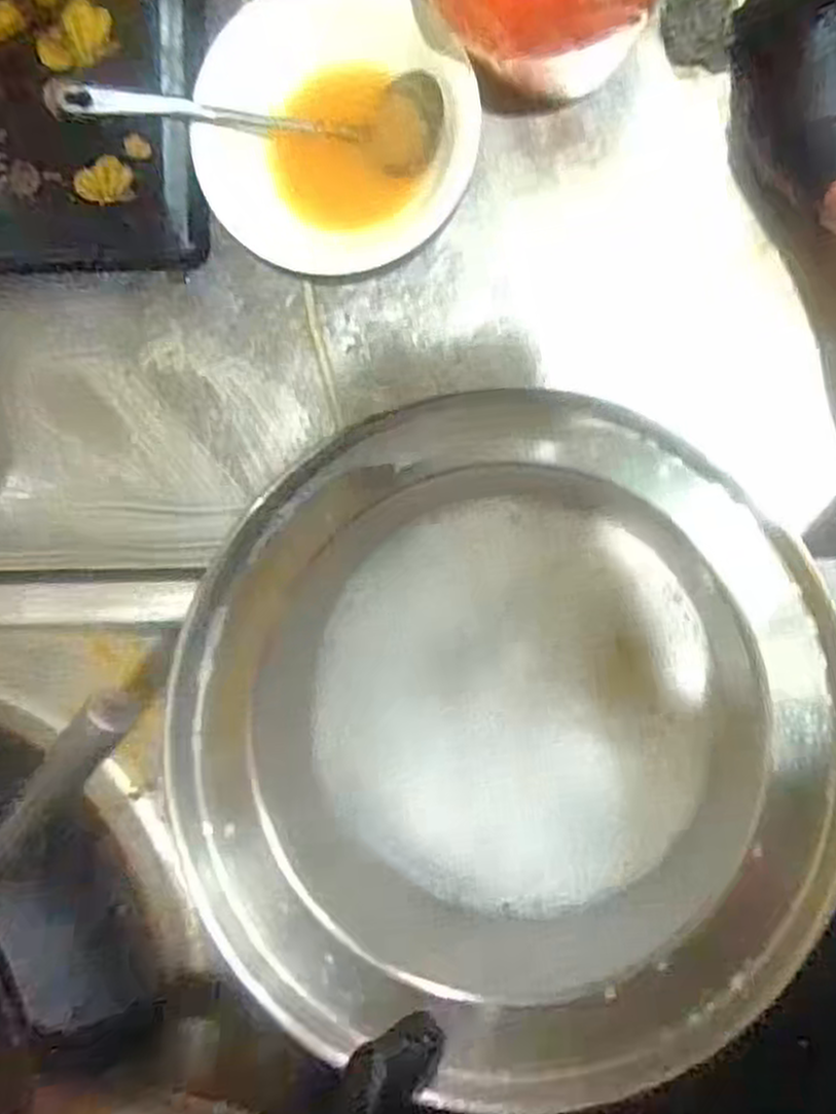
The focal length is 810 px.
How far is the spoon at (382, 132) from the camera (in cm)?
48.5
